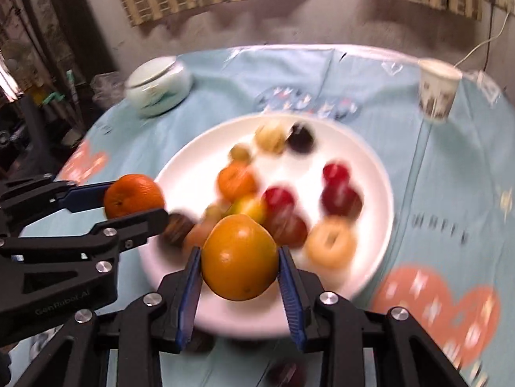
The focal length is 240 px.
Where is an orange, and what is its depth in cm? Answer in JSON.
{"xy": [240, 261], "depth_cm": 10.2}
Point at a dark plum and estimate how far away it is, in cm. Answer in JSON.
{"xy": [286, 375], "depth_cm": 13.9}
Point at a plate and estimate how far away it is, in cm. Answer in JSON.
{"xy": [375, 186], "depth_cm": 21.0}
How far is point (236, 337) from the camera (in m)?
0.184
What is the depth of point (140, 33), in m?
1.073
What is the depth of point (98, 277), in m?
0.077
